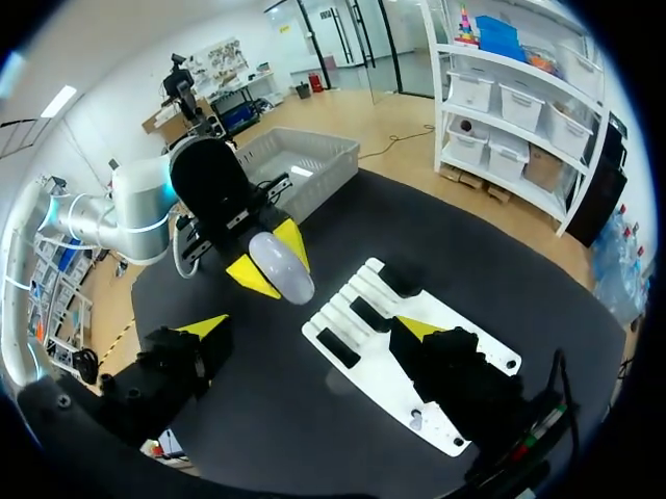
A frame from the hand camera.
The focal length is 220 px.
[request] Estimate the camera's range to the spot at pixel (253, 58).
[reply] Its depth is about 3.18 metres.
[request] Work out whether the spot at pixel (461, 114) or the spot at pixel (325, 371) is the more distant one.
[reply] My answer is the spot at pixel (461, 114).
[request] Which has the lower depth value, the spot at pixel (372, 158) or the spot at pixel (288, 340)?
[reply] The nearer one is the spot at pixel (288, 340).
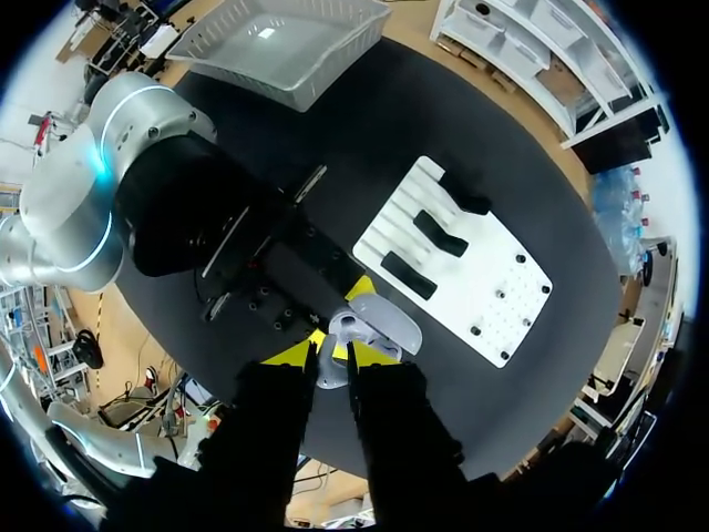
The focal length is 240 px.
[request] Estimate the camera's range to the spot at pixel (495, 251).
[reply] Its depth is about 0.26 metres.
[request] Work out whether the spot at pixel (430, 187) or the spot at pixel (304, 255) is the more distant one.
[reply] My answer is the spot at pixel (430, 187).
